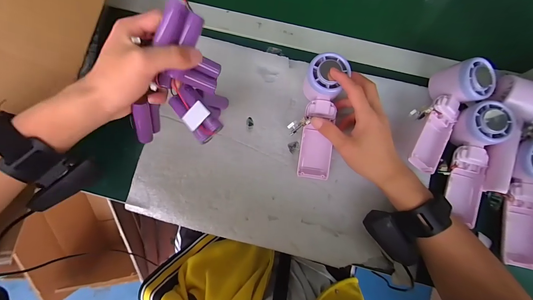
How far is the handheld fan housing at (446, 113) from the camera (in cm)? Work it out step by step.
Edge pixels: (484, 58), (408, 160)
Actual span ≈ 17.5 cm
Apparent span = √((484 - 408)² + (160 - 58)²) = 127 px
Focal length ≈ 240 px
Distance = focal length · actual span / apparent span = 240 · 17.5 / 127 = 33.1 cm
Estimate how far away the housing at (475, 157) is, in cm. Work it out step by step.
Edge pixels: (498, 102), (452, 211)
Actual span ≈ 16.4 cm
Apparent span = √((498 - 452)² + (211 - 102)²) = 118 px
Distance = focal length · actual span / apparent span = 240 · 16.4 / 118 = 33.4 cm
